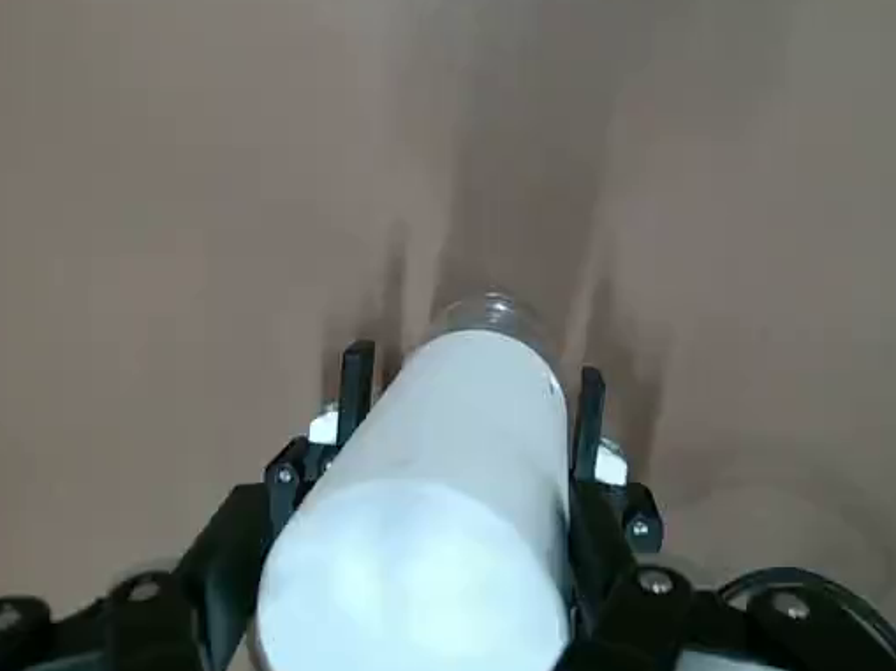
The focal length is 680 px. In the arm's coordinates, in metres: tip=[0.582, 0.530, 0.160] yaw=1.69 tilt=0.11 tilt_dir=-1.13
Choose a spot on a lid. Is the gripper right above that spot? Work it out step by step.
Lid: pixel (421, 523)
Spot straight below the gripper: (422, 498)
Gap right in the picture ≈ 0.006 m
Gap up in the picture ≈ 0.015 m, after correcting for the viewing angle (in raw pixels, the point is below the landing spot)
Picture right, in the arm's axes = (cos(yaw), sin(yaw)) = (cos(1.69), sin(1.69)) = (-0.119, 0.993)
Picture up, in the arm's axes = (-sin(yaw), cos(yaw)) = (-0.993, -0.119)
Move = gap right * picture right + gap up * picture up = 0.006 * (-0.119, 0.993) + 0.015 * (-0.993, -0.119) = (-0.016, 0.004) m
New position = tip + move = (0.582, 0.530) + (-0.016, 0.004) = (0.566, 0.534) m
Distance to move = sqrt((-0.016)^2 + 0.004^2) = 0.016 m
Lined up (within 0.02 m)? 0.016 < 0.02, so yes
